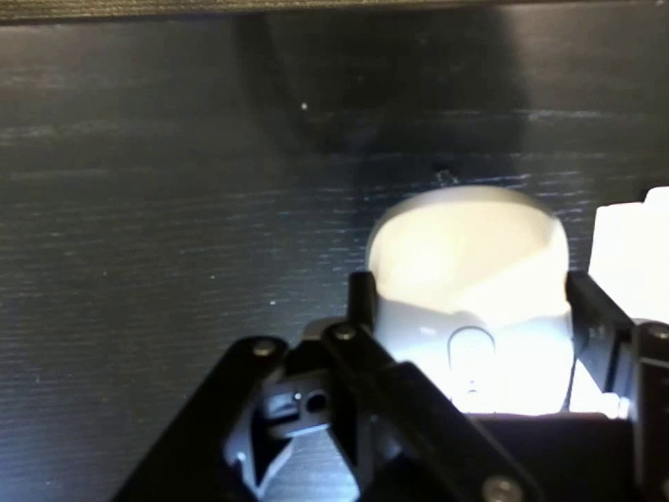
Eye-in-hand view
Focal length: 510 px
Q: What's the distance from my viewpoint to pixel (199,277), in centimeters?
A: 19.1 cm
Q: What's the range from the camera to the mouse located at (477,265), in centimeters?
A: 14.7 cm
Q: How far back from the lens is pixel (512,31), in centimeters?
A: 15.2 cm
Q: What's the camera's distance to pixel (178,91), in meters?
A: 0.162 m
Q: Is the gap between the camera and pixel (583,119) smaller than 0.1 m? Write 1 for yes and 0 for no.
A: 0
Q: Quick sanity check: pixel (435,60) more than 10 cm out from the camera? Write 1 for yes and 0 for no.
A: 1
